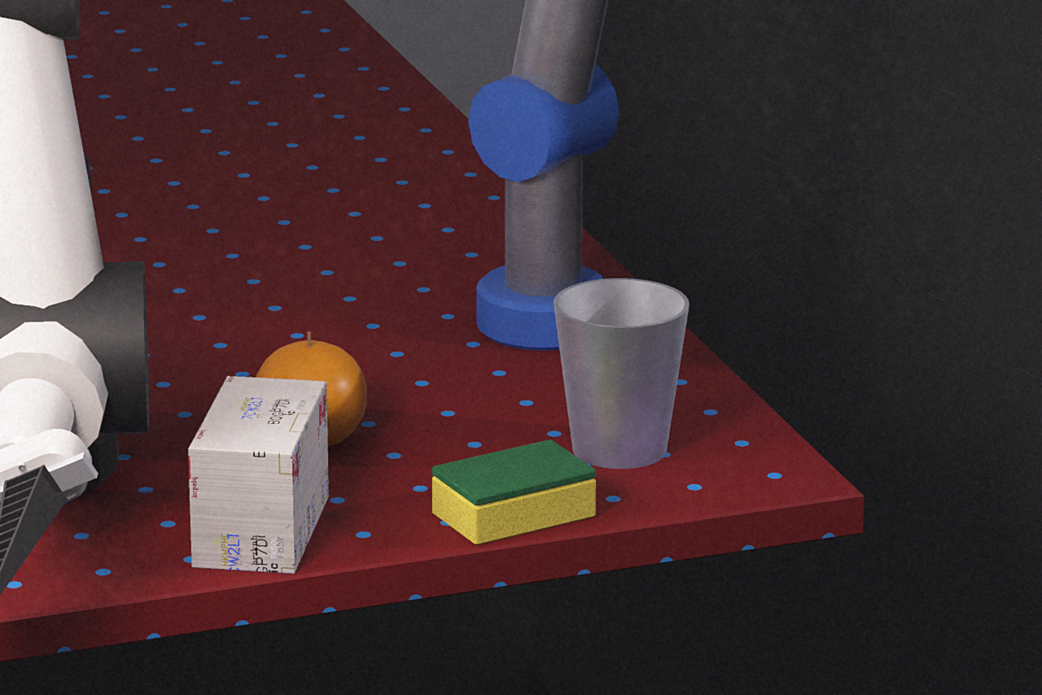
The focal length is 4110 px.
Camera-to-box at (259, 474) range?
8.4 feet.
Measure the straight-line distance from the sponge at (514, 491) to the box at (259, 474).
0.6 feet.
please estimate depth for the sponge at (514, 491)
8.6 feet.
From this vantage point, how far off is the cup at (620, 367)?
8.8 feet.
